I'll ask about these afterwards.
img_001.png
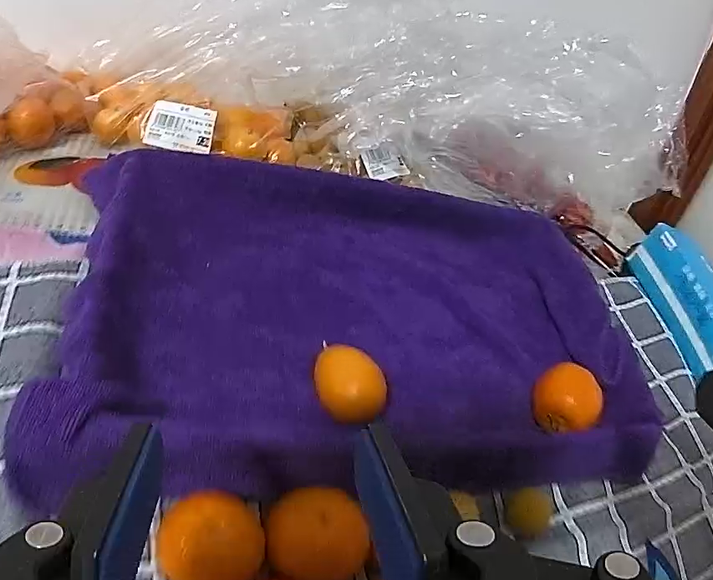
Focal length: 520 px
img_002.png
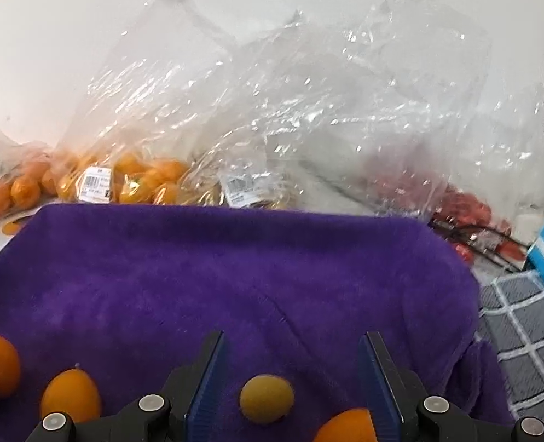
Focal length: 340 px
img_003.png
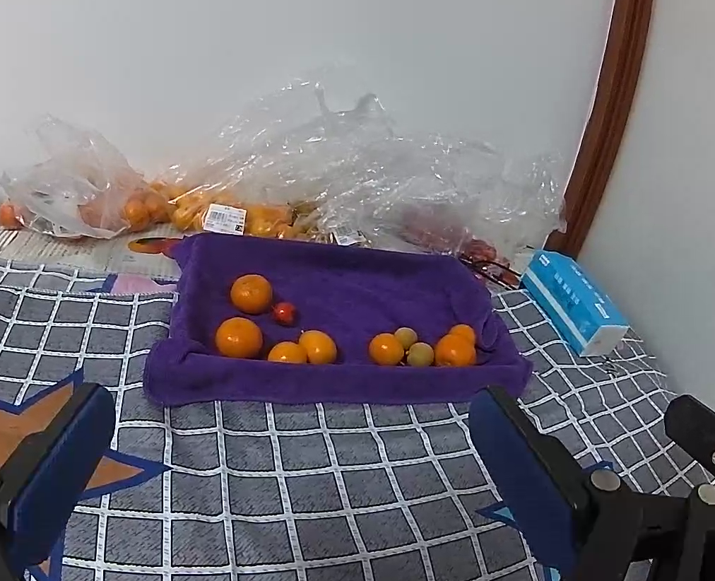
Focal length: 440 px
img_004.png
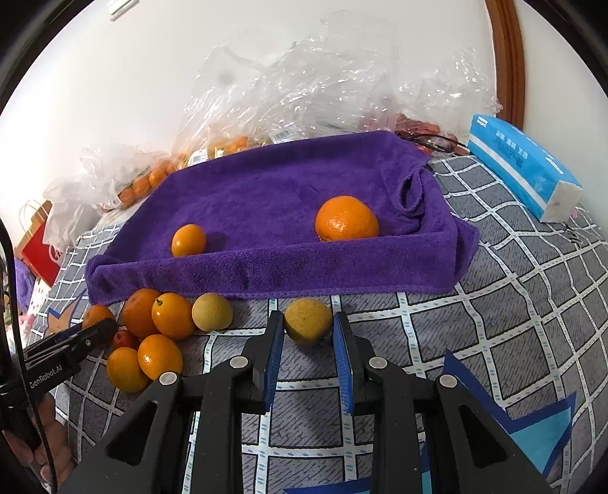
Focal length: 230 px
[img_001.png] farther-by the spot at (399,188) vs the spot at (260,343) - 10.5 centimeters
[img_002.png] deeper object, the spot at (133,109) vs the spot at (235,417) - the spot at (133,109)
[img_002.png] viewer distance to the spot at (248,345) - 18.6 centimeters
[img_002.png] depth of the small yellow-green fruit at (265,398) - 13.9 centimeters
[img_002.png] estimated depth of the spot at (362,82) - 23.0 centimeters
